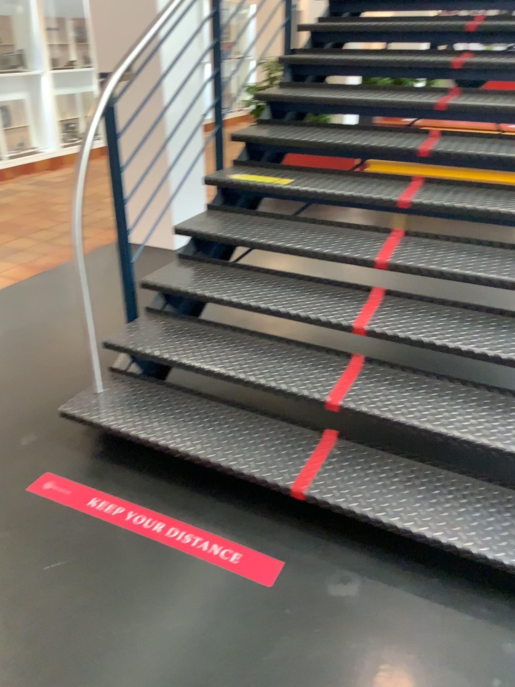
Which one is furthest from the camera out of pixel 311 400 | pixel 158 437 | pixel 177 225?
pixel 177 225

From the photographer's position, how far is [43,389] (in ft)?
8.89

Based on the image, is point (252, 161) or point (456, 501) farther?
point (252, 161)

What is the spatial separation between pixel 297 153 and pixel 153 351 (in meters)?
1.37

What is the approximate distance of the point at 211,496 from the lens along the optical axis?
2.06m

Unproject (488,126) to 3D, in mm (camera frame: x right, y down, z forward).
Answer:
(1132, -1024, 2779)

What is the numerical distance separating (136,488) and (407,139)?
2105mm

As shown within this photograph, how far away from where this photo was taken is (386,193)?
8.93 feet

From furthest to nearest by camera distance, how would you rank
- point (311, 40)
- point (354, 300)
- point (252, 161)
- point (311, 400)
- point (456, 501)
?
point (311, 40) → point (252, 161) → point (354, 300) → point (311, 400) → point (456, 501)

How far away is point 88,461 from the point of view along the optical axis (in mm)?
2244

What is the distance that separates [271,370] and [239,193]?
1.13m

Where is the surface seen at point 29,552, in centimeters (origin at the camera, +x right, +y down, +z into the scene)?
(-73, 70, 184)

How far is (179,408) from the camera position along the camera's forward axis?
7.47 ft

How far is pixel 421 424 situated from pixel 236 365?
2.41 ft

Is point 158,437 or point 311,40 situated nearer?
point 158,437

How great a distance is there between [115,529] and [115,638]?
41 centimetres

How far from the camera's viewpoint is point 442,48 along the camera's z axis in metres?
3.21

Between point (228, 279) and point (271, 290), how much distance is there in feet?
0.74

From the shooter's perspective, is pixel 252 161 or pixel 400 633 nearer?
pixel 400 633

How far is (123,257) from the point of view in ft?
7.95

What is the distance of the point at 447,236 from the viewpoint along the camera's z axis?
2.47 m

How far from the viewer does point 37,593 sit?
1.70 meters

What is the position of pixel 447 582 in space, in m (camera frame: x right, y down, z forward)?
(0.58, 0.75, 1.73)
